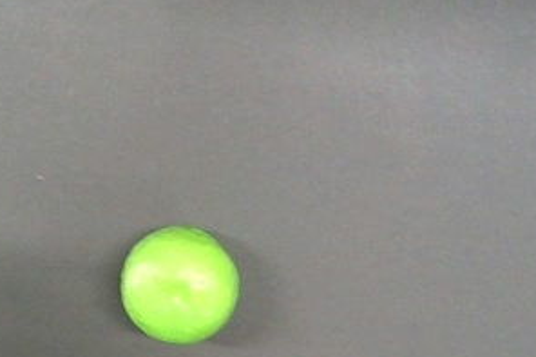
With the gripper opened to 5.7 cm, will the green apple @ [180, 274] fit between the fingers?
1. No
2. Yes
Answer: 1
